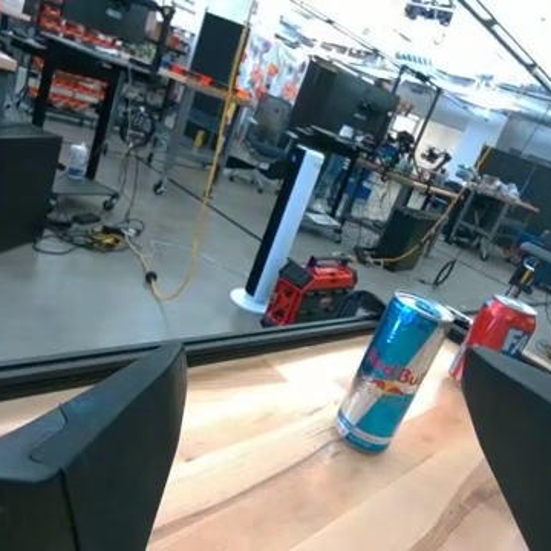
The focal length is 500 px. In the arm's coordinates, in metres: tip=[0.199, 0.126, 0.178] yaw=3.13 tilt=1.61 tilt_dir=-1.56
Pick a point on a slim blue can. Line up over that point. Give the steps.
Slim blue can: pixel (391, 372)
Where the gripper would land: below the image
Offset right in the image ≈ 0.117 m
Offset up in the image ≈ 0.253 m
Image right, in the arm's axes = (cos(yaw), sin(yaw)) = (cos(3.13), sin(3.13)) = (-1.000, 0.012)
Image up, in the arm's axes = (-sin(yaw), cos(yaw)) = (-0.012, -1.000)
Move = offset right · image right + offset up · image up = 0.117 · (-1.000, 0.012) + 0.253 · (-0.012, -1.000) = (-0.120, -0.252) m
Goal = tip + move = (0.199, 0.126) + (-0.120, -0.252) = (0.079, -0.126) m
Length of the move = √((-0.120)² + (-0.252)²) = 0.279 m
Lined up already (within 0.02 m)? 0.279 ≥ 0.02, so no
